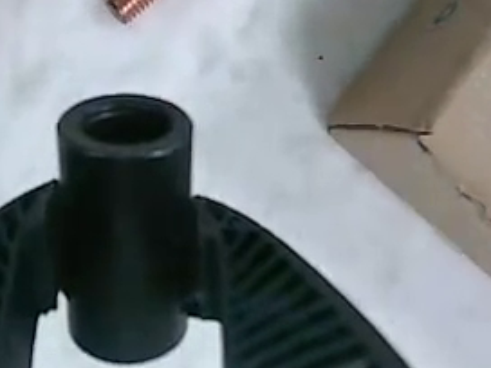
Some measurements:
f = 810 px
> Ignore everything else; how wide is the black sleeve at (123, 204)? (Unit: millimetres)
23 millimetres.
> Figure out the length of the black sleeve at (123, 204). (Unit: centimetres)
4.3 centimetres.
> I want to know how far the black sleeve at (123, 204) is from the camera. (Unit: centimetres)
11.8 centimetres.
